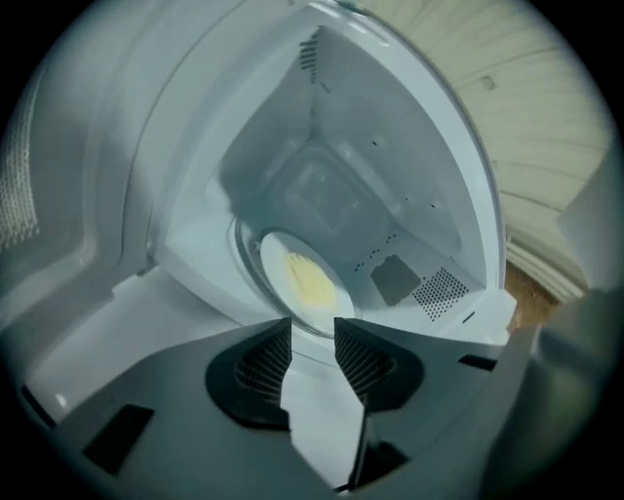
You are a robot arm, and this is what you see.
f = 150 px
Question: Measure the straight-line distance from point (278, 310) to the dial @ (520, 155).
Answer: The camera can't see the dial from here.

Question: Is it point (350, 257) or the plate that's closer to the camera?
Answer: the plate

Question: Is it point (247, 305) or point (315, 356) that's farther from the camera?
Answer: point (315, 356)

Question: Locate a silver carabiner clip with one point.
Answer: I can't answer that: there isn't a silver carabiner clip in the photo.

